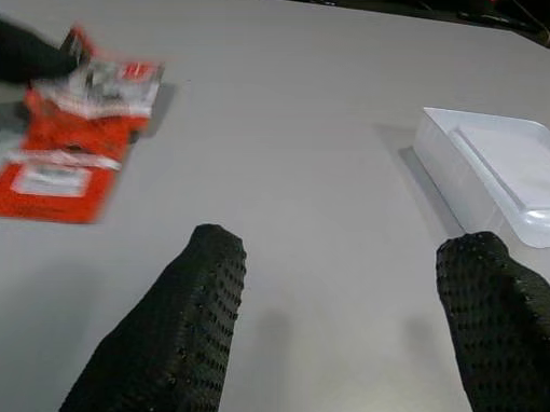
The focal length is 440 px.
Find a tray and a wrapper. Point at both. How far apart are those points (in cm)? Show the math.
Tray: at (527, 190), depth ≈ 22.4 cm
Wrapper: at (76, 129), depth ≈ 23.4 cm
Gap across the image ≈ 24.1 cm
Depth gap = 23.4 - 22.4 = 1.0 cm
Total distance = √(gap across the image² + depth gap²) = √(24.1² + 1.0²) = 24.1 cm
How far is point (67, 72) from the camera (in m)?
0.247
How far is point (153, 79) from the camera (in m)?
0.282
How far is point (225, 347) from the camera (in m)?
0.085
